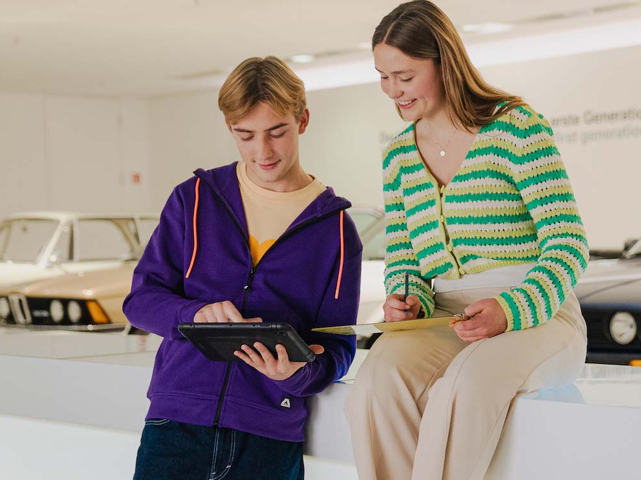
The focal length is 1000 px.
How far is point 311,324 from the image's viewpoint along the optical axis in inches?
86.1

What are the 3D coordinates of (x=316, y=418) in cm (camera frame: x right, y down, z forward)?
(-1, 41, 230)

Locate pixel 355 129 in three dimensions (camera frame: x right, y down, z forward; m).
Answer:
(0.46, -1.47, 13.37)

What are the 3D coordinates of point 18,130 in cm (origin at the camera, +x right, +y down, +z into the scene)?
(-466, -170, 1591)

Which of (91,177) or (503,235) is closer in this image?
(503,235)

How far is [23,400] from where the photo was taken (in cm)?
311

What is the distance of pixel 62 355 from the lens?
10.2 ft

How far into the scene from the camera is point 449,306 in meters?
2.10

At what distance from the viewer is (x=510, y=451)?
1982 mm

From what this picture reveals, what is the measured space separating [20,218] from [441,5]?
419 cm

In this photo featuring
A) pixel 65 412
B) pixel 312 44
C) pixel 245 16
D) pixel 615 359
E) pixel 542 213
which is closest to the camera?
pixel 542 213

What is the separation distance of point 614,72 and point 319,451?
349 inches

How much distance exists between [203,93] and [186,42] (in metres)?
4.49

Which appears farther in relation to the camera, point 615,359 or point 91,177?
point 91,177

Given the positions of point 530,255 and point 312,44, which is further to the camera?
point 312,44

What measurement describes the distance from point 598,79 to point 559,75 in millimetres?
548

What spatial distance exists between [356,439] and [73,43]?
33.8 ft

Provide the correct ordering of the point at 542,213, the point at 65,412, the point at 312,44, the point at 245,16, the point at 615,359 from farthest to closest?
the point at 312,44, the point at 245,16, the point at 615,359, the point at 65,412, the point at 542,213

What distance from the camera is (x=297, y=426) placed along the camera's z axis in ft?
7.32

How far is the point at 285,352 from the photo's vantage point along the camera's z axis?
6.45 feet

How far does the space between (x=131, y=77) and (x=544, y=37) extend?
6.18 m

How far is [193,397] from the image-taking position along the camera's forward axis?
2123 millimetres

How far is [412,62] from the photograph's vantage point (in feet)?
6.59
